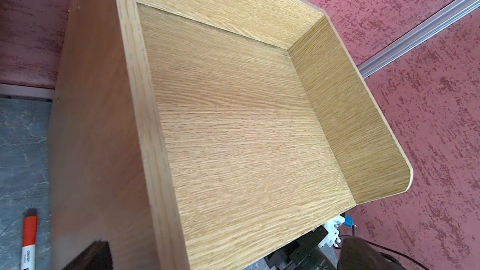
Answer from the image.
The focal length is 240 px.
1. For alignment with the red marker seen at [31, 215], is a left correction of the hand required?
yep
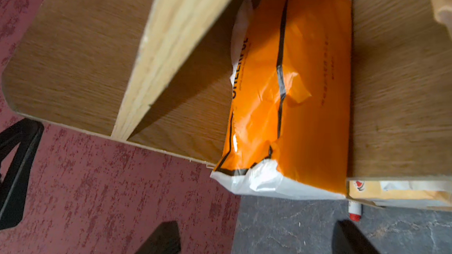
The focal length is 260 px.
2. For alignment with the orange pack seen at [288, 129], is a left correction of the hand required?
nope
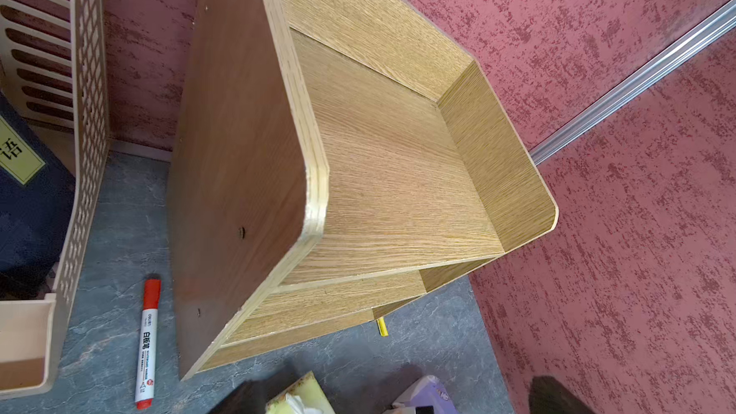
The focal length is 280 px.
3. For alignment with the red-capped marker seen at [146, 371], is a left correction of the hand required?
yep
